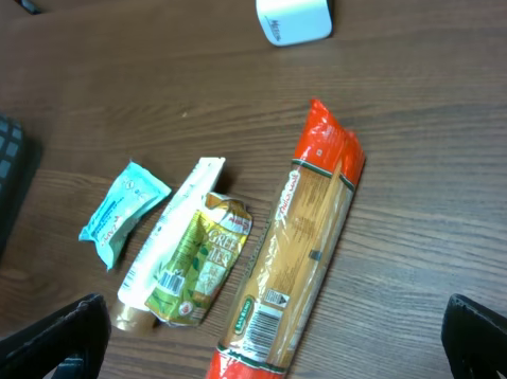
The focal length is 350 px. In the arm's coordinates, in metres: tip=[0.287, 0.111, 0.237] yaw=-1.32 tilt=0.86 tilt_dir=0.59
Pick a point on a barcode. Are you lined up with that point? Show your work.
Barcode: pixel (264, 322)
Where the gripper would land if it went straight down: (372, 319)
Gap right in the image: about -0.084 m
Gap up in the image: about -0.003 m
Image right, in the arm's axes = (cos(yaw), sin(yaw)) = (cos(-1.32), sin(-1.32)) = (0.248, -0.969)
Image up, in the arm's axes = (-sin(yaw), cos(yaw)) = (0.969, 0.248)
Move = gap right * image right + gap up * image up = -0.084 * (0.248, -0.969) + (-0.003) * (0.969, 0.248) = (-0.024, 0.081) m
Target = tip + move = (0.287, 0.111) + (-0.024, 0.081) = (0.263, 0.192) m
Distance to move = sqrt((-0.024)^2 + 0.081^2) = 0.084 m
Lined up (within 0.02 m)? 0.084 >= 0.02, so no
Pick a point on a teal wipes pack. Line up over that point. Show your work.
Teal wipes pack: pixel (137, 192)
Where the gripper would land if it went straight down: (372, 319)
Gap right in the image: about -0.275 m
Gap up in the image: about 0.148 m
Image right, in the arm's axes = (cos(yaw), sin(yaw)) = (cos(-1.32), sin(-1.32)) = (0.248, -0.969)
Image up, in the arm's axes = (-sin(yaw), cos(yaw)) = (0.969, 0.248)
Move = gap right * image right + gap up * image up = -0.275 * (0.248, -0.969) + 0.148 * (0.969, 0.248) = (0.075, 0.303) m
Target = tip + move = (0.287, 0.111) + (0.075, 0.303) = (0.362, 0.414) m
Distance to move = sqrt(0.075^2 + 0.303^2) = 0.312 m
Lined up before the move (within 0.02 m)? 0.312 >= 0.02, so no
